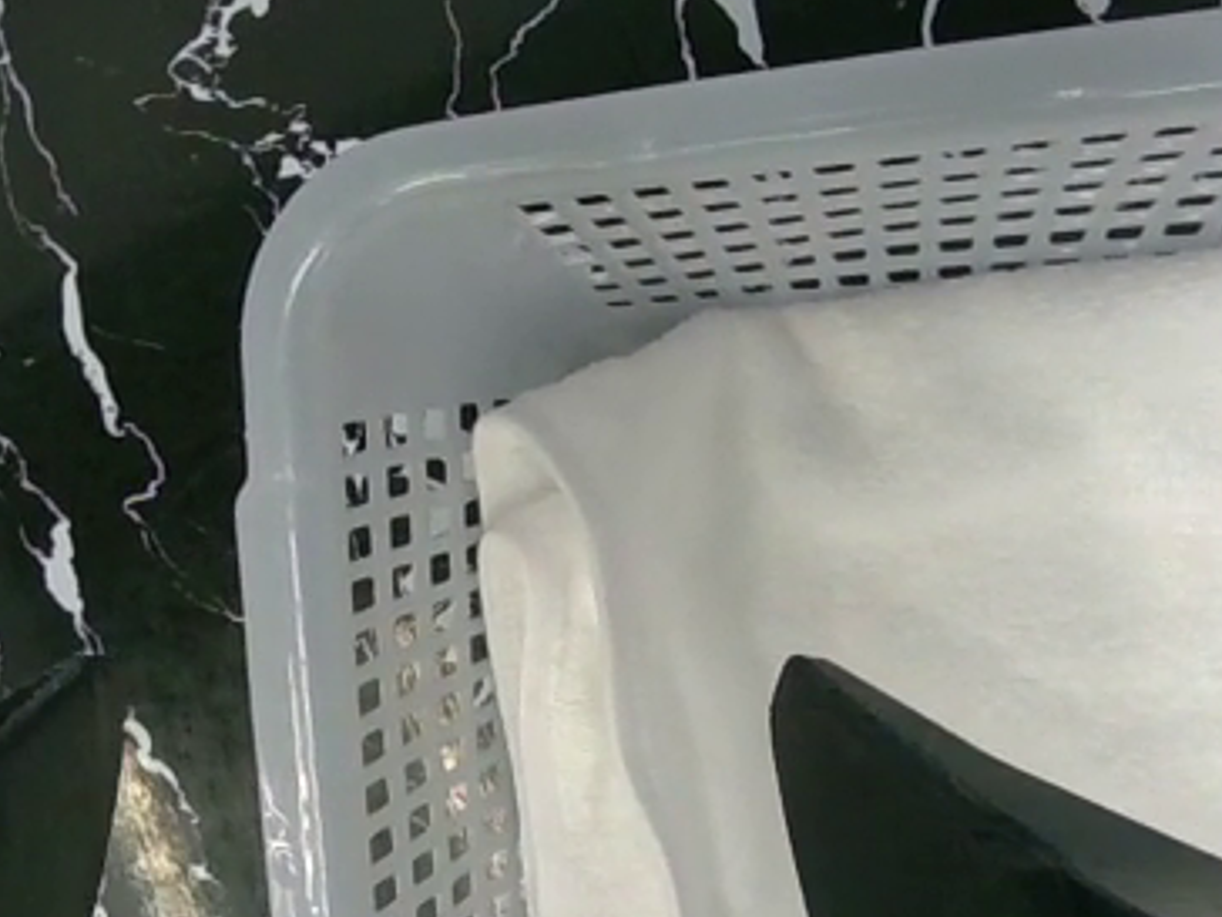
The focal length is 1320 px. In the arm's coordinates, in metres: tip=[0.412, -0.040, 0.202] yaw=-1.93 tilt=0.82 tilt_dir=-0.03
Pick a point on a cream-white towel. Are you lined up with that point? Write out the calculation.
Cream-white towel: pixel (1052, 539)
Going straight down, the gripper lands at: (672, 542)
Error right in the picture: about 0.078 m
Error up in the picture: about 0.000 m
Picture right, in the arm's axes = (cos(yaw), sin(yaw)) = (cos(-1.93), sin(-1.93)) = (-0.352, -0.936)
Picture up, in the arm's axes = (-sin(yaw), cos(yaw)) = (0.936, -0.352)
Move = error right * picture right + error up * picture up = 0.078 * (-0.352, -0.936) + 0.000 * (0.936, -0.352) = (-0.027, -0.073) m
Goal = tip + move = (0.412, -0.040) + (-0.027, -0.073) = (0.385, -0.113) m
Length of the move = sqrt((-0.027)^2 + (-0.073)^2) = 0.078 m
Lined up (within 0.02 m)? 0.078 >= 0.02, so no
